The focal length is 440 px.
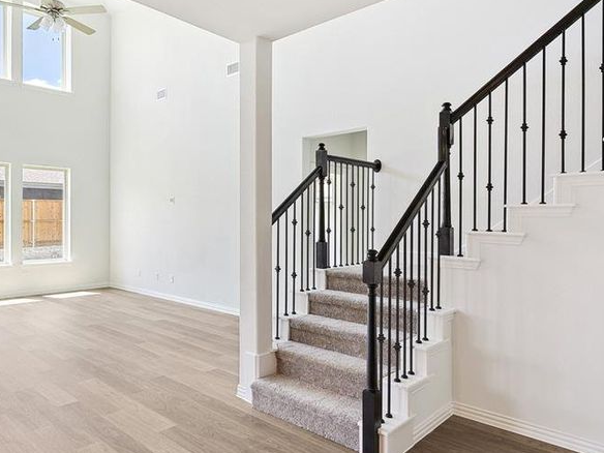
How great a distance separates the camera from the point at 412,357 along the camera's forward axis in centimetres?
293

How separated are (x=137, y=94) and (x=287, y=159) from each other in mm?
4041

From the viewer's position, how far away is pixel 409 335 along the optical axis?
325 centimetres

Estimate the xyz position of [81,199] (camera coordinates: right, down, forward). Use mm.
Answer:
(-4401, -545, 8222)

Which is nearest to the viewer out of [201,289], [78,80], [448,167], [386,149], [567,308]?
[567,308]

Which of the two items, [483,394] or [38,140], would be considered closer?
[483,394]

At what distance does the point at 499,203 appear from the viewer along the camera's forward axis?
13.6 ft

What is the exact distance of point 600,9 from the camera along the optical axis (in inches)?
146

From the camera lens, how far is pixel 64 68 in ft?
26.5

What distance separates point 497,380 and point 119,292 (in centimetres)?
689

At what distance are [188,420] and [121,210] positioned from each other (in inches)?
251

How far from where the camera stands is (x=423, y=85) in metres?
4.55

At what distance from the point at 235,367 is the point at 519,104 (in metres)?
3.41

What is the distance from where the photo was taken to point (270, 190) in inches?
135

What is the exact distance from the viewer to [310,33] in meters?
5.46

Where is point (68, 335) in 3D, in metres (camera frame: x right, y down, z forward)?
(-2.79, 1.30, 4.90)

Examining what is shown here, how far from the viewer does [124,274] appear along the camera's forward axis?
8.32 meters

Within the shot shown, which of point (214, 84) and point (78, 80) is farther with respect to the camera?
point (78, 80)

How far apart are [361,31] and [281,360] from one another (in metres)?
3.66

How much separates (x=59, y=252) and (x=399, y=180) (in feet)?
22.0

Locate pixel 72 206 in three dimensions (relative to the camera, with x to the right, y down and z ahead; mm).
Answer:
(-4515, -396, 8110)

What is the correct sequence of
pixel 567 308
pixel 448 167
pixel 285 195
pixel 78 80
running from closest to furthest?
pixel 567 308 < pixel 448 167 < pixel 285 195 < pixel 78 80

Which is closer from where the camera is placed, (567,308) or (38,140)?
(567,308)
